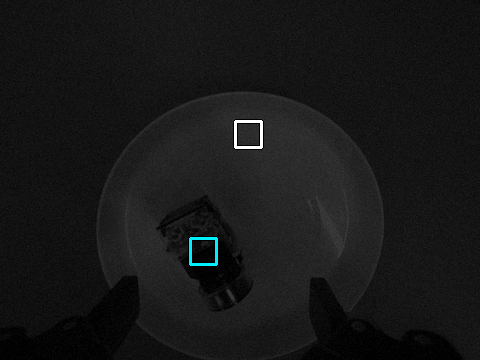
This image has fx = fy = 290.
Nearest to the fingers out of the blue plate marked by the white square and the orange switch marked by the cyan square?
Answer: orange switch
